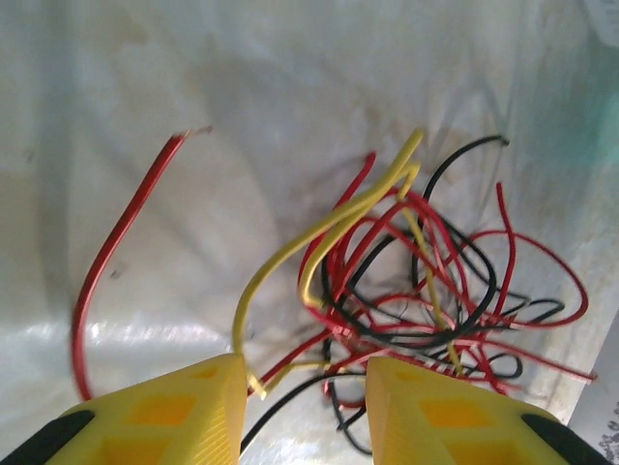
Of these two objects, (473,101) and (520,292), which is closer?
(473,101)

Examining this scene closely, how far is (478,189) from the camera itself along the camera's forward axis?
22.4cm

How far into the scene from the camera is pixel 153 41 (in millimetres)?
101

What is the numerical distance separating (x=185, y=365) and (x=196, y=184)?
66 mm

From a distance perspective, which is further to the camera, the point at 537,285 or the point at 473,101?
the point at 537,285

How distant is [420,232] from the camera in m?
0.192

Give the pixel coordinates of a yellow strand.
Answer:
(285,249)

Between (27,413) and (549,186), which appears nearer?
(27,413)

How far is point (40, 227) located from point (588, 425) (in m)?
0.825

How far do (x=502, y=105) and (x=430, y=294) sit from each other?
11.4cm

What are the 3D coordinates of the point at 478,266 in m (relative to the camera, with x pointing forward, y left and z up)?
(0.251, -0.116, -0.021)

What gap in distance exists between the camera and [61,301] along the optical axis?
0.348 ft

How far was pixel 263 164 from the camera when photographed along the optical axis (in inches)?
5.22

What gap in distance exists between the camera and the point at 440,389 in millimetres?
73

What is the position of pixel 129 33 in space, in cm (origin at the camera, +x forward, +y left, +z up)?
(9.8, 4.5, 5.2)

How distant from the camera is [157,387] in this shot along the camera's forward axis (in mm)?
73

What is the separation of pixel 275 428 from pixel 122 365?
8.5 cm

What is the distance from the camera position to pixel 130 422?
63 mm
